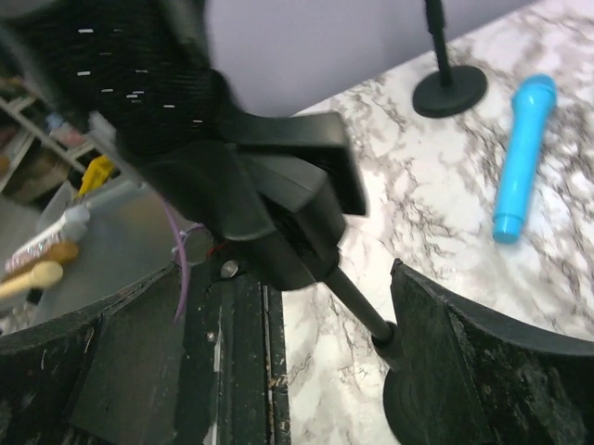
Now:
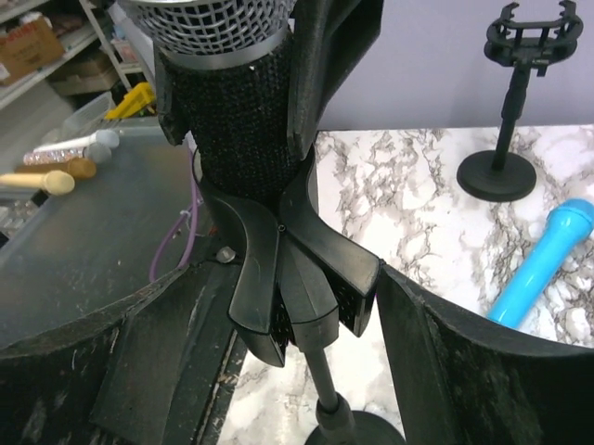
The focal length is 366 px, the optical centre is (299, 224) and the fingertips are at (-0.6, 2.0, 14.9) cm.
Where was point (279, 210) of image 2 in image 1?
[222, 134]
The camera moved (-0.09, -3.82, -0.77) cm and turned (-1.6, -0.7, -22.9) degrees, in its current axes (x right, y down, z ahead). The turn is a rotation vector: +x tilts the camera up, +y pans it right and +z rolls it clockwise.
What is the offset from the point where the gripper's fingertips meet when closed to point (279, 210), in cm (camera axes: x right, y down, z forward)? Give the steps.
Same point in image 1: (222, 134)
Lens distortion: small
With the camera's turn undone = (222, 134) rotated by (1.6, 0.7, 22.9) degrees = (269, 101)
Shift in y = 101 - 210 = -109 px
Pixels from centre = 101 - 224 = -123 px
Depth = (focal length · move down - pixels from centre · move ahead) / shift = (366 · (-3.82) - (-123) · (-0.77)) / (-109) = (-1398.12 - 94.71) / (-109) = -1492.83 / (-109) = 13.7 cm
Right of the camera = (x - centre x) · depth / focal length = (279 - 299) · 13.7 / 366 = -0.7 cm
Down from the camera = (y - centre y) · depth / focal length = (210 - 224) · 13.7 / 366 = -0.5 cm
From the fingertips = (right, down, depth) - fingertips = (-0.7, -0.5, 13.7) - (-0.6, 2.0, 14.9) = (-0.1, -2.5, -1.2) cm
Between the fingers? no
